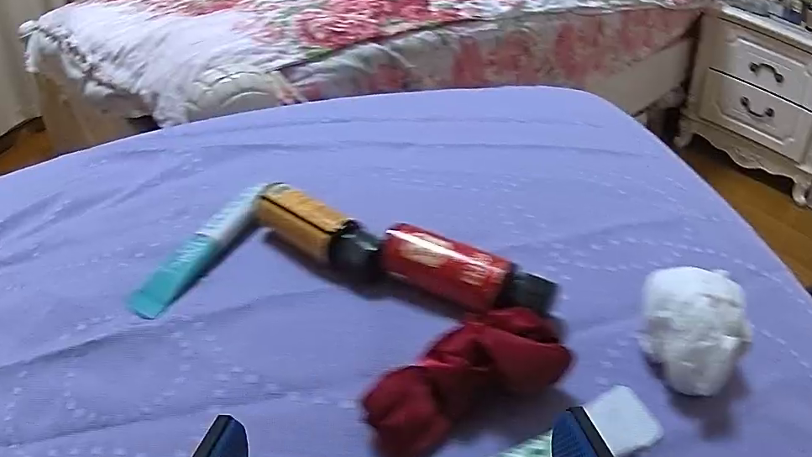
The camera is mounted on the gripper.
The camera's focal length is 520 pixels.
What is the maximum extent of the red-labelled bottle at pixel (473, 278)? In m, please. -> around 0.069 meters
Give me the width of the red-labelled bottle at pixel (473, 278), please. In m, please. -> around 0.023 meters
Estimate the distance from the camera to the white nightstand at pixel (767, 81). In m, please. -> around 1.241 meters
